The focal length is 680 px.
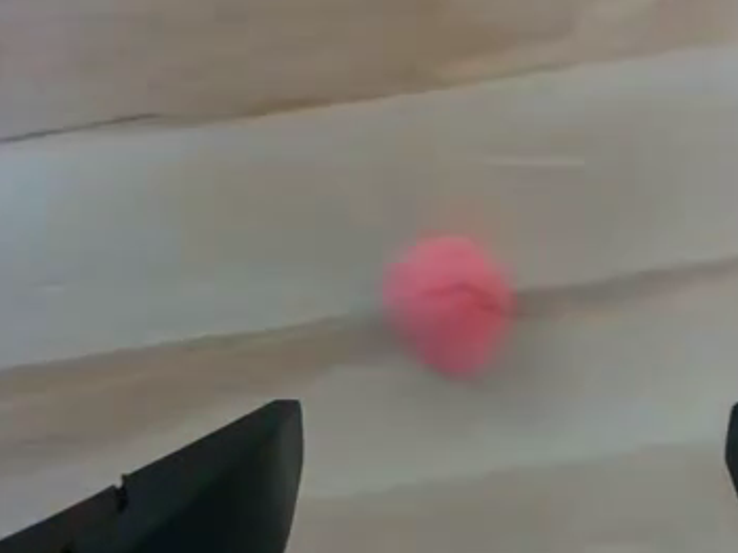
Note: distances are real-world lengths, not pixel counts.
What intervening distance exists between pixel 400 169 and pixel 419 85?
0.02m

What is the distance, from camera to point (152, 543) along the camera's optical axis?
6.6 cm

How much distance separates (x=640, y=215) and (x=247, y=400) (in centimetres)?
9.6

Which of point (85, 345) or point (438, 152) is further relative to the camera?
point (85, 345)

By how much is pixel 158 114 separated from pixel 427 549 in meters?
0.12

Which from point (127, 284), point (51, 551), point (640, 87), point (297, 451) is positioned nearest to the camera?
point (51, 551)

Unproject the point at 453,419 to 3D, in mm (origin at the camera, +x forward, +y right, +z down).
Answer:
(158, 20, 34)

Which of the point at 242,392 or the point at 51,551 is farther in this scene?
the point at 242,392

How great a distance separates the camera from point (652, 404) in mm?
153

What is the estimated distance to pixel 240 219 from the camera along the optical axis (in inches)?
5.60

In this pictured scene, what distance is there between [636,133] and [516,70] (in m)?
0.03

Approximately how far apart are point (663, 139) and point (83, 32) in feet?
0.36

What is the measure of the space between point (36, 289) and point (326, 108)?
0.239ft

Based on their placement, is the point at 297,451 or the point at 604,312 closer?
the point at 297,451

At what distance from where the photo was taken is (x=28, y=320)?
15.4 cm

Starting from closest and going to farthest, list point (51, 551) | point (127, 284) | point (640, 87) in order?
point (51, 551)
point (640, 87)
point (127, 284)

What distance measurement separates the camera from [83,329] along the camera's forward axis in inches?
6.08

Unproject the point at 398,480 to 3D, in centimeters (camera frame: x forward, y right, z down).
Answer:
(16.5, 0.7, 5.0)

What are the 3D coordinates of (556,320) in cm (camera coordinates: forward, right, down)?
(14.6, 4.1, 1.0)

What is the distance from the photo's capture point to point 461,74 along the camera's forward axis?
0.13 m

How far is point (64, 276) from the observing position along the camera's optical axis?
15.0cm

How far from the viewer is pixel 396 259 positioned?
5.64 inches

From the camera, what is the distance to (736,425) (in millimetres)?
97
